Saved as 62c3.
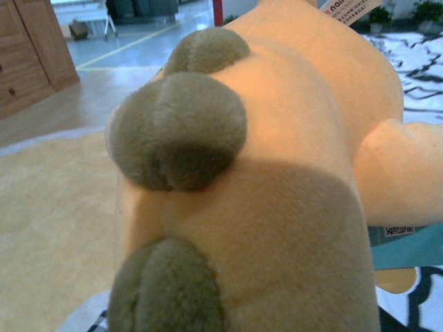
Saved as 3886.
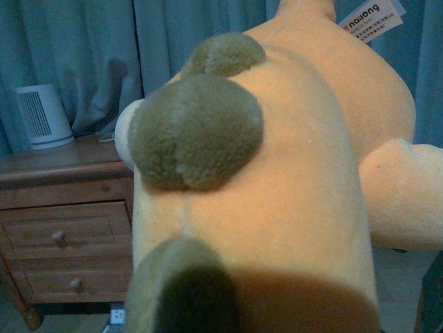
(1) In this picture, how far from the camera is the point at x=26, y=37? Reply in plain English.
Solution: The point at x=26, y=37 lies at roughly 898 millimetres from the camera.
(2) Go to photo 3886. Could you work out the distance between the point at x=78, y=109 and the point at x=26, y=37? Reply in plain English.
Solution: The actual distance between the point at x=78, y=109 and the point at x=26, y=37 is close to 275 millimetres.
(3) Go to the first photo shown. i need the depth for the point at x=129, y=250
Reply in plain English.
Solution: Looking through the camera, the point at x=129, y=250 is about 78 millimetres away.
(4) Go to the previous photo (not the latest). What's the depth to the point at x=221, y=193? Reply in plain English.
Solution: The point at x=221, y=193 lies at roughly 73 millimetres from the camera.
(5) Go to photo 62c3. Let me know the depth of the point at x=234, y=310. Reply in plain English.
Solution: The camera's distance to the point at x=234, y=310 comes out to 65 millimetres.
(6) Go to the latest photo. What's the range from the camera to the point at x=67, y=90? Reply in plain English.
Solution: The depth of the point at x=67, y=90 is 932 millimetres.
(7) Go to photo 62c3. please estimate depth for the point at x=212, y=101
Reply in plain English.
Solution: The range from the camera to the point at x=212, y=101 is 72 millimetres.
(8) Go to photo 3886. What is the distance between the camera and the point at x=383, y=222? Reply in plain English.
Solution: The distance between the lens and the point at x=383, y=222 is 113 millimetres.
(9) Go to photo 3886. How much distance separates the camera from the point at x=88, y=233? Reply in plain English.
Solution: Judging by eye, the point at x=88, y=233 is 741 millimetres from the camera.
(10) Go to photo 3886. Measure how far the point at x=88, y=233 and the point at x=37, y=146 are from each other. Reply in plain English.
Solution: The straight-line distance between the point at x=88, y=233 and the point at x=37, y=146 is 416 millimetres.
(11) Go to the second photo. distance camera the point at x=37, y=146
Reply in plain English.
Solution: The point at x=37, y=146 sits 931 millimetres from the camera.
